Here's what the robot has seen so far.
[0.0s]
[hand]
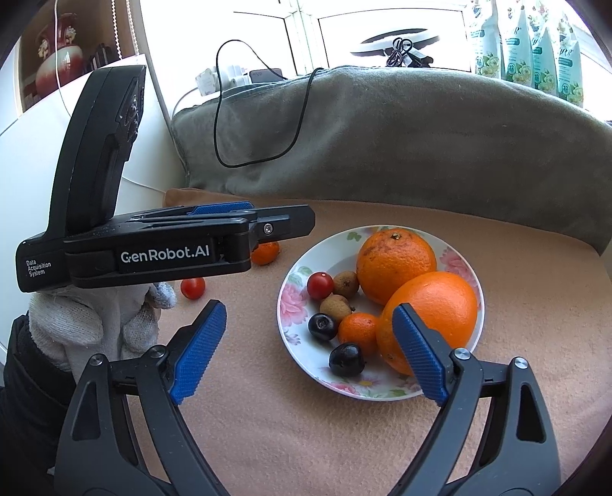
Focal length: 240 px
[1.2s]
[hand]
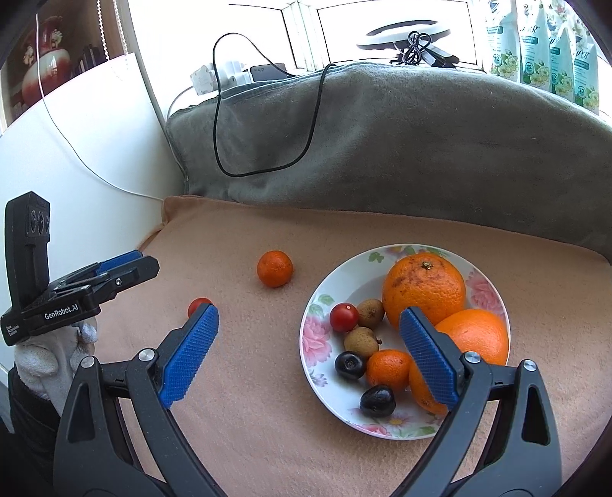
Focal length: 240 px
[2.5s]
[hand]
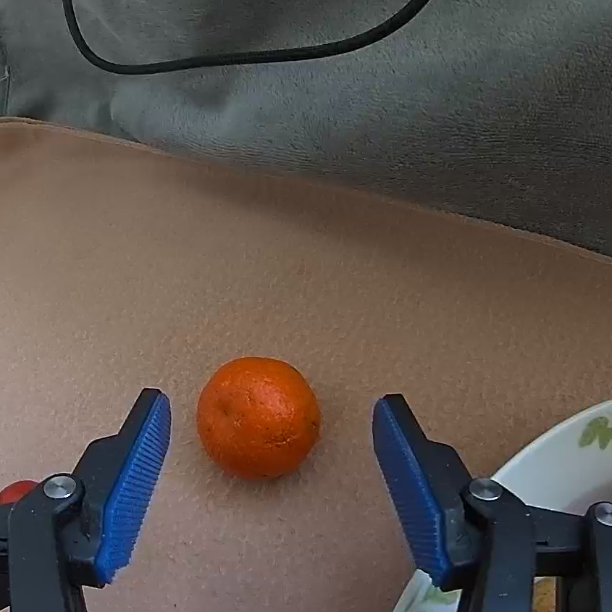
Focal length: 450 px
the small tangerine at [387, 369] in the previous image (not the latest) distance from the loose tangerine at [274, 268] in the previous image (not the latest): 153 millimetres
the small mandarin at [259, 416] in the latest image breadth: 40 millimetres
